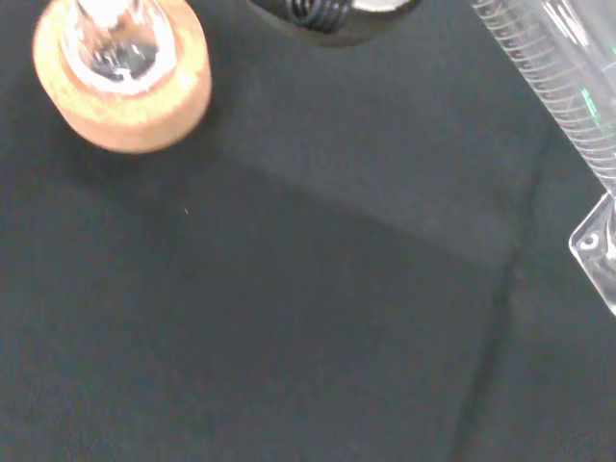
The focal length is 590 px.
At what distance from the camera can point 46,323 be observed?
0.275m

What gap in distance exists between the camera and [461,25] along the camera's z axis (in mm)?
339

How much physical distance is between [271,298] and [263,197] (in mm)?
52

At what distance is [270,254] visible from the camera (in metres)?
0.295

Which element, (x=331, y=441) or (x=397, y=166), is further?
(x=397, y=166)

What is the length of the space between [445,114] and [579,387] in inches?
6.17

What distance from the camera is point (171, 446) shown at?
0.268m

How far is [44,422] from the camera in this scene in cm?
26.5

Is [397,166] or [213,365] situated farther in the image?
[397,166]

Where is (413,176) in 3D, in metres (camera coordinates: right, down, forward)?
(0.055, -0.030, 0.313)

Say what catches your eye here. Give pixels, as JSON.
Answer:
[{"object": "cork ring", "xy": [125, 81]}]

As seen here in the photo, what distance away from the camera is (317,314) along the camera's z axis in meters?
0.289

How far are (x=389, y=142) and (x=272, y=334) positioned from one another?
119 mm

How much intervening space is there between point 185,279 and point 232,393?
2.32 inches

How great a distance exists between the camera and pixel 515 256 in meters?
0.307

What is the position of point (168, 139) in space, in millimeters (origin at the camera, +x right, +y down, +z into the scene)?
(-71, -47, 298)

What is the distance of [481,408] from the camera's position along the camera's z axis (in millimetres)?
286
